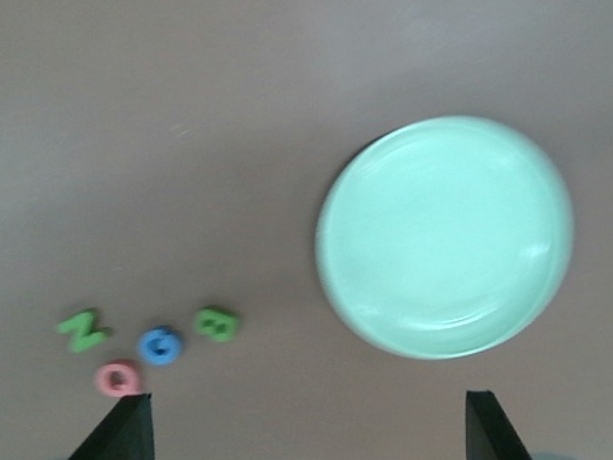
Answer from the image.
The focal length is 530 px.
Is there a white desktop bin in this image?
no

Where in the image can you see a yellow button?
not visible

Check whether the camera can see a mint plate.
yes

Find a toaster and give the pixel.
toaster not found

